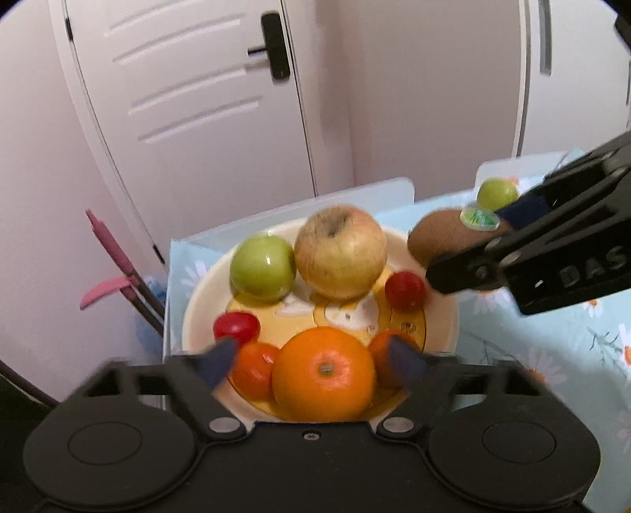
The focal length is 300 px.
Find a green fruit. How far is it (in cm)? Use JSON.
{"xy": [496, 193], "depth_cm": 26.7}
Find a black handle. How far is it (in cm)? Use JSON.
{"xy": [275, 47], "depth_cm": 80.1}
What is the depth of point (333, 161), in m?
1.19
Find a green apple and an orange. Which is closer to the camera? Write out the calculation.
Green apple: pixel (261, 266), depth ≈ 21.9 cm
Orange: pixel (323, 376), depth ≈ 14.0 cm
Comparison: 14.0 < 21.9
Answer: orange
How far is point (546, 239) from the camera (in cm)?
6.5
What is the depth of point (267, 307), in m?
0.24
